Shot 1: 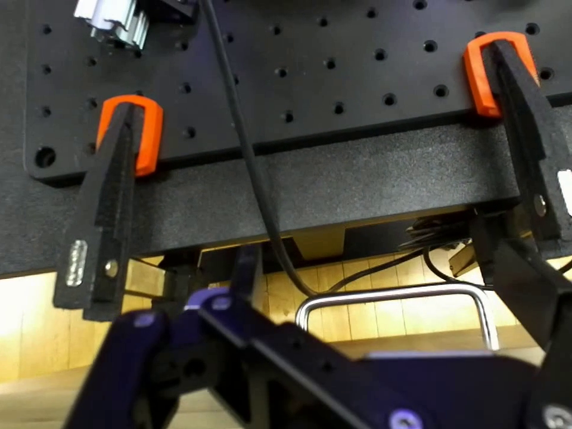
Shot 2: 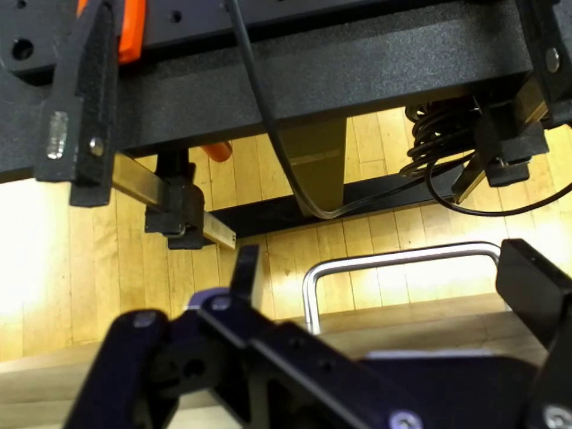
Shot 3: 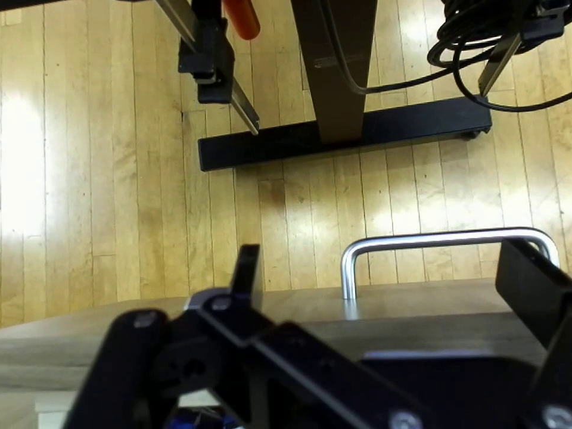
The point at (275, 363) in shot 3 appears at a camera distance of 8.7 centimeters.
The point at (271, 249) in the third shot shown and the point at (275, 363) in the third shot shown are 89.6 centimeters apart.
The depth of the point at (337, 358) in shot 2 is 8.8 centimeters.
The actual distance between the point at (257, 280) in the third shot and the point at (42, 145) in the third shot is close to 110.7 centimeters.
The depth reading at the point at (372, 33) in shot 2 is 20.3 centimeters.
